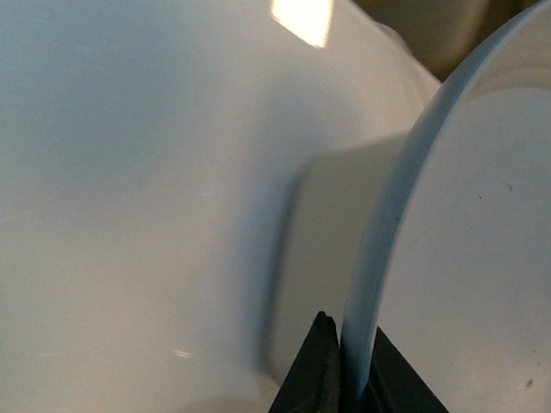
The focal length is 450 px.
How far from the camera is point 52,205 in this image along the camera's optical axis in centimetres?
34.0

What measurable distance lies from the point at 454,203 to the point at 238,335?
0.322 meters

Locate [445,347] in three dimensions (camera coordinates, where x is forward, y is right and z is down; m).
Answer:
(0.126, 0.049, 0.041)

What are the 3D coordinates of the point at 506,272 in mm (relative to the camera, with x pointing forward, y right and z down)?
(138, 73, 21)

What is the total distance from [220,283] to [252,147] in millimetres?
138

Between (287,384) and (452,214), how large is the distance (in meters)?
0.074

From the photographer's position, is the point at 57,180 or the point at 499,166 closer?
the point at 499,166

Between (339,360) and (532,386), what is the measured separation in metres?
0.108

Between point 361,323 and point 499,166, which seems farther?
point 499,166

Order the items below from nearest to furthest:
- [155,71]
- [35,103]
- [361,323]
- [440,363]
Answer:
[361,323], [440,363], [35,103], [155,71]

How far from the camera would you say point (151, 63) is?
40.7cm

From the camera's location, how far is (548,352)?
0.504 ft

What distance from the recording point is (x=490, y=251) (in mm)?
134

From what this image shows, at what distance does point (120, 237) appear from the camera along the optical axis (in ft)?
1.206

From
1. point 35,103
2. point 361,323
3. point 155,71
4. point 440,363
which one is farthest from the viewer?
point 155,71

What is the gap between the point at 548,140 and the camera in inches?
5.72

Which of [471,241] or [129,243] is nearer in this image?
[471,241]

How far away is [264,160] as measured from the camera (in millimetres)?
458

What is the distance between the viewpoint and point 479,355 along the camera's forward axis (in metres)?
0.134

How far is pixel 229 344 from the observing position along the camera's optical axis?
1.330 feet

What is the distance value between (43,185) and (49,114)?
53 mm

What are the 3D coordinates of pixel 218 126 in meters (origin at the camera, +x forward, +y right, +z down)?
(0.436, -0.053, -0.076)

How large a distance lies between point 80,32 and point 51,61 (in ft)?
0.121
